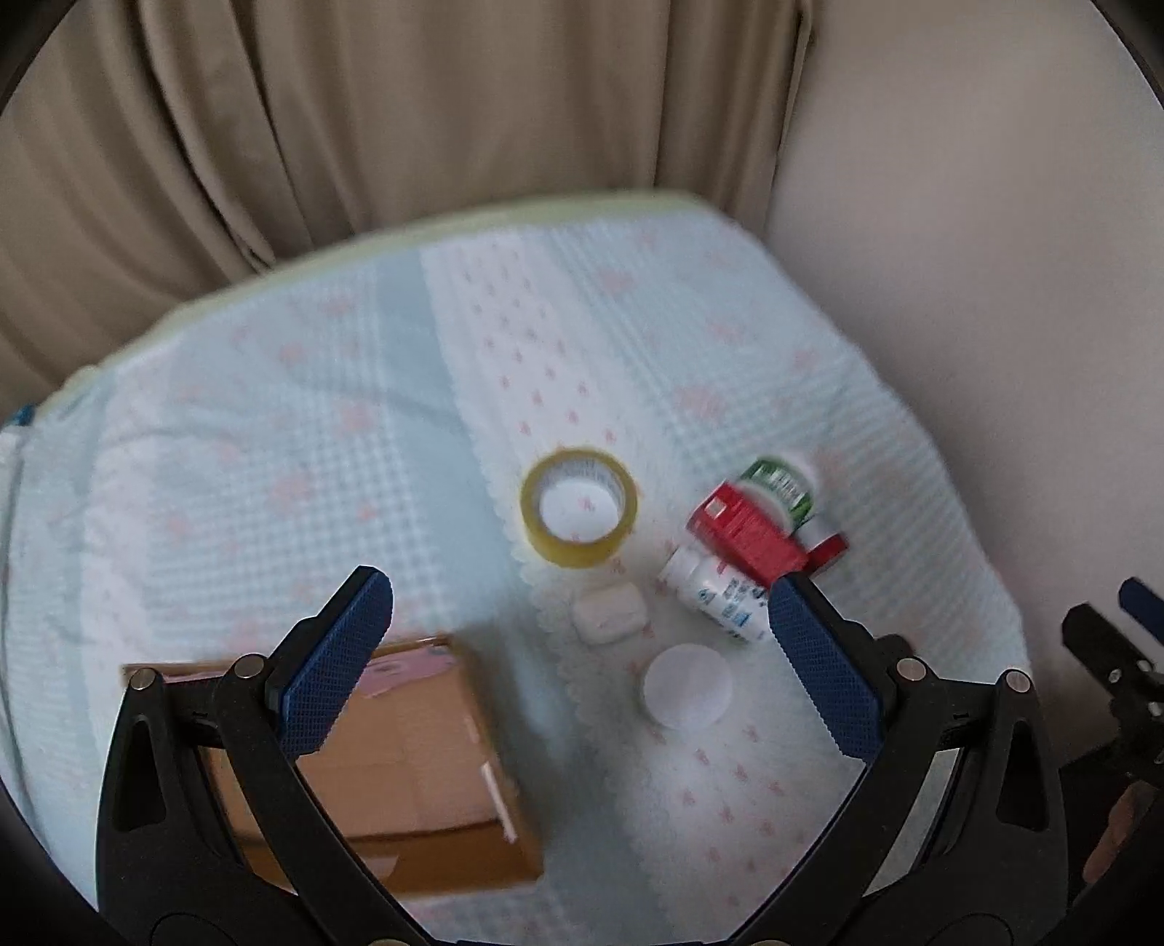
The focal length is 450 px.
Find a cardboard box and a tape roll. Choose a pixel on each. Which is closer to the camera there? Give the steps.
Cardboard box: at (406, 773), depth ≈ 24.6 cm
Tape roll: at (580, 503), depth ≈ 37.9 cm
Comparison: 24.6 < 37.9
Closer to the camera: cardboard box
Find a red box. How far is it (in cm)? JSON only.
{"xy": [729, 523], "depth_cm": 33.5}
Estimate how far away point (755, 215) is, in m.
0.729
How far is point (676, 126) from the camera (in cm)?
63.2
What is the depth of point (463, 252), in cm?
54.4
